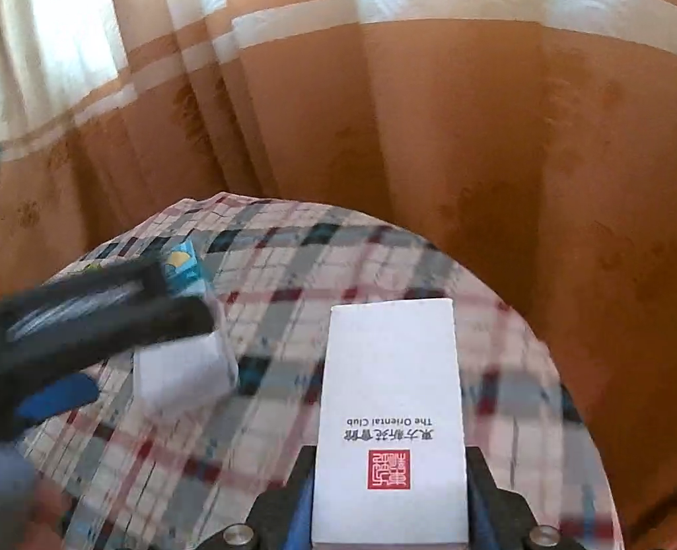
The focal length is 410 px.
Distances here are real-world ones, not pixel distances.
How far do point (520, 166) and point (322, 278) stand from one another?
19.0 cm

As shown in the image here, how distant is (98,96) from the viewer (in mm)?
731

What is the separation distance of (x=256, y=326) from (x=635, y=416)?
1.229 ft

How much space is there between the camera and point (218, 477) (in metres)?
0.154

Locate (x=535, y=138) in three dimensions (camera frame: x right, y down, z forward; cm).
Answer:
(14.8, -11.3, 27.9)

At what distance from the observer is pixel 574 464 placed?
0.367ft

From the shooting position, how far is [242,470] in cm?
15.4

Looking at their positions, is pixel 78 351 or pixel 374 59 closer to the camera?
pixel 78 351

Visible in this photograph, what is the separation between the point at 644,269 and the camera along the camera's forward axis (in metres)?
0.239

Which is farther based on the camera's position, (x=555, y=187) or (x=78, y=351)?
(x=555, y=187)

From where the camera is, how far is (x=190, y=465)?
0.163 meters

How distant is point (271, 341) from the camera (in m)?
0.208

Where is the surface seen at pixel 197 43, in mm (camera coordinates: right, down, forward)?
(-184, -302, 437)

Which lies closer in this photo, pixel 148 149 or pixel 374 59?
pixel 374 59

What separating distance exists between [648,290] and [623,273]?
0.036 metres

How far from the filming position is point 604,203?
0.214 m

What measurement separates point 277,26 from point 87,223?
1.062m

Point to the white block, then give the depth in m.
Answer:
(182, 374), 0.176 m
